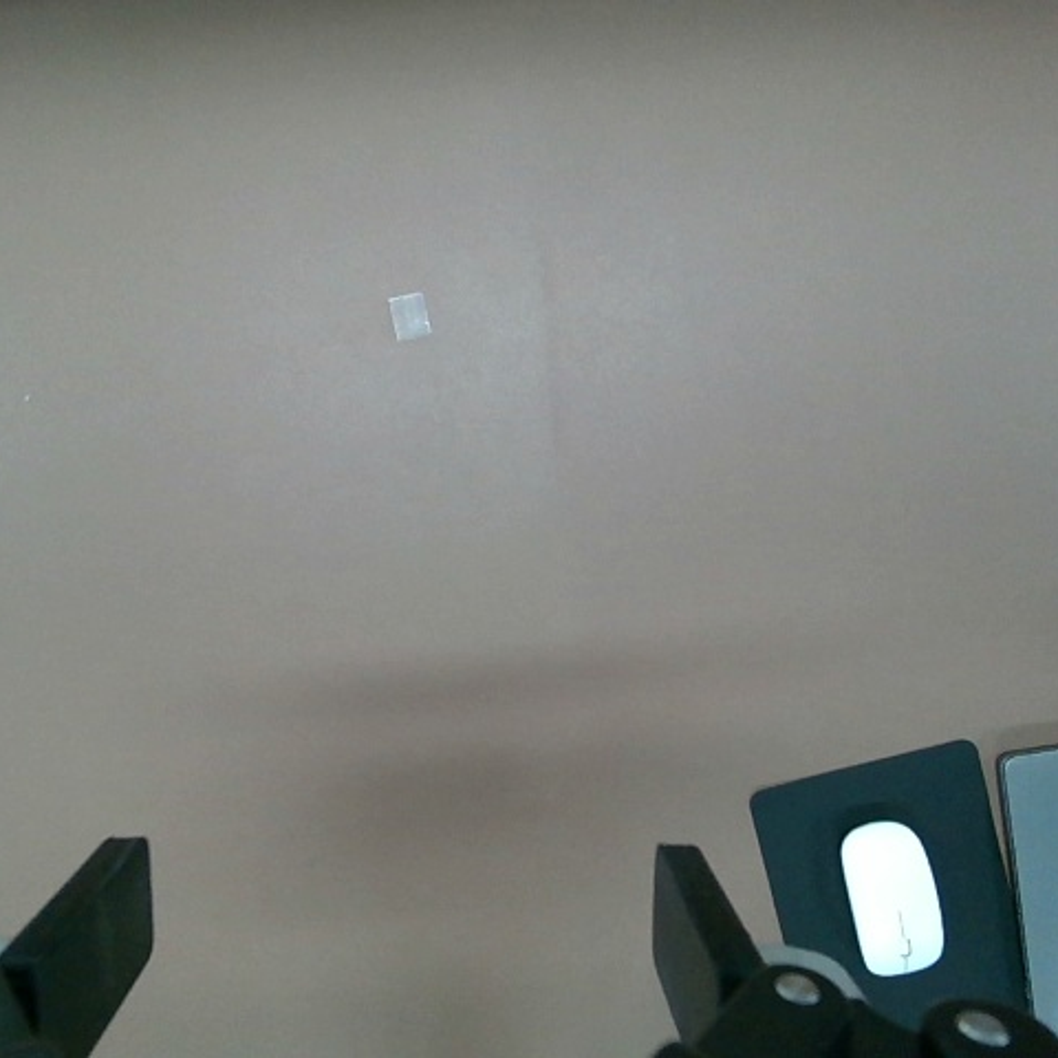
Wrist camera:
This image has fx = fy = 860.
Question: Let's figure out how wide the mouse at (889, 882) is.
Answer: 2.3 in

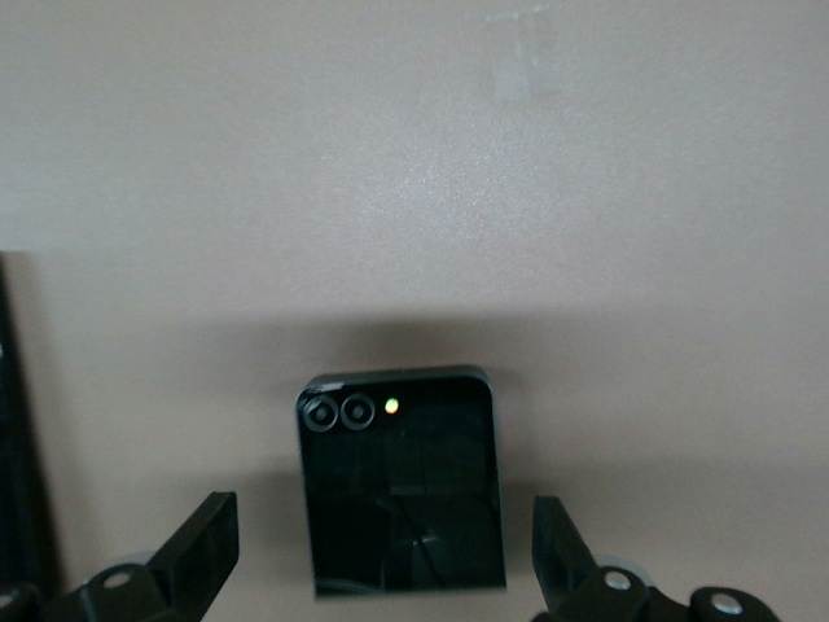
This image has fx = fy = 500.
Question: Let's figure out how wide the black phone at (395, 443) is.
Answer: 2.6 in

